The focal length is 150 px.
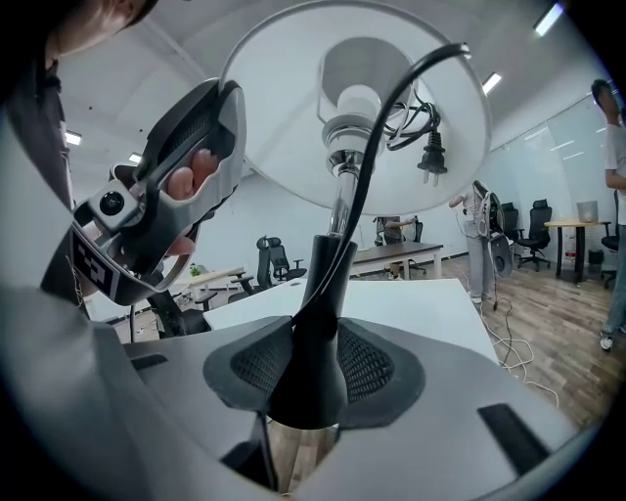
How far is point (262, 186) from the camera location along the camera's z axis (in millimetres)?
3694

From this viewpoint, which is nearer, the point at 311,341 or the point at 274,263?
the point at 311,341

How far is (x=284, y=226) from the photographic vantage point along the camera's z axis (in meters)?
3.62

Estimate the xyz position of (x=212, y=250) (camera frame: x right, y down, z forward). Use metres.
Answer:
(-3.050, 0.103, 3.995)

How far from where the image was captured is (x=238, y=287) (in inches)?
133.06

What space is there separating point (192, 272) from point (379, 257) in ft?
8.85

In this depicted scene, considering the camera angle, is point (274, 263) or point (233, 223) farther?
point (233, 223)

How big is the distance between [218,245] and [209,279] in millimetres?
2704

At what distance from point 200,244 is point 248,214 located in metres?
2.11

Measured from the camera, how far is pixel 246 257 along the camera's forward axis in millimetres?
3778

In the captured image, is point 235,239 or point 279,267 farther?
point 235,239

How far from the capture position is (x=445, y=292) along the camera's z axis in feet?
1.31

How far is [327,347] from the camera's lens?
0.10 m

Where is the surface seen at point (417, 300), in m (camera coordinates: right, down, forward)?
(0.340, 0.178, 0.414)

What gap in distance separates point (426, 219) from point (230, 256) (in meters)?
5.16

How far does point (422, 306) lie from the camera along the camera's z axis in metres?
0.37

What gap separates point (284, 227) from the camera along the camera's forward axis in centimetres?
361.9
